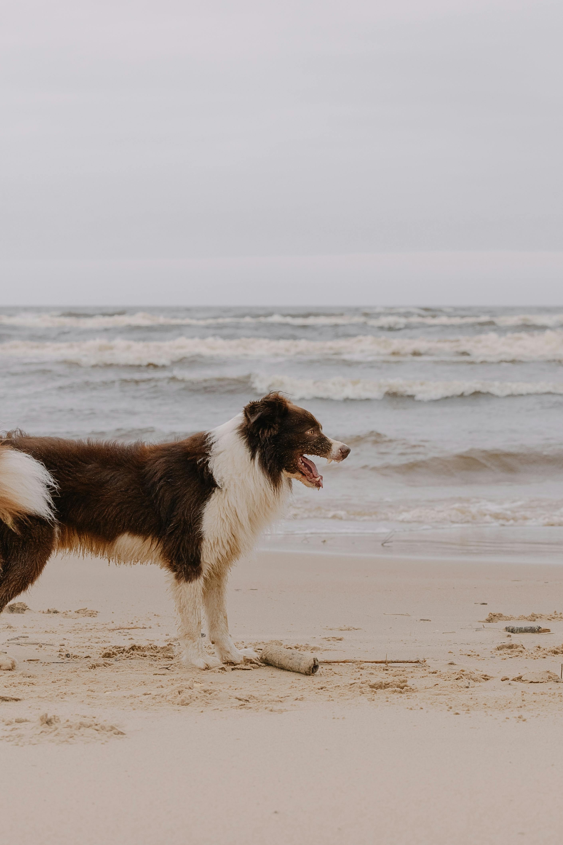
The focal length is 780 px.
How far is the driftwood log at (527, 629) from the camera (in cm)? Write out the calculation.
Edge pixels: (504, 630), (549, 629)
Actual size ≈ 29.9 cm
Apparent size = √((549 − 504)² + (630 − 629)²) = 45 px
Distance from the camera = focal length × actual size ÷ apparent size = 780 × 29.9 ÷ 45 = 518.3 cm
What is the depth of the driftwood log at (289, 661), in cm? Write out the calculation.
Edge pixels: (261, 652), (318, 667)
Actual size ≈ 33.6 cm
Apparent size = √((318 − 261)² + (667 − 652)²) = 59 px
Distance from the camera = focal length × actual size ÷ apparent size = 780 × 33.6 ÷ 59 = 444.2 cm
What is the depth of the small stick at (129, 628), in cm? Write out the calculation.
Edge pixels: (108, 629), (146, 626)
Actual size ≈ 27.0 cm
Apparent size = √((146 − 108)² + (629 − 626)²) = 38 px
Distance from the camera = focal length × actual size ÷ apparent size = 780 × 27.0 ÷ 38 = 554.2 cm
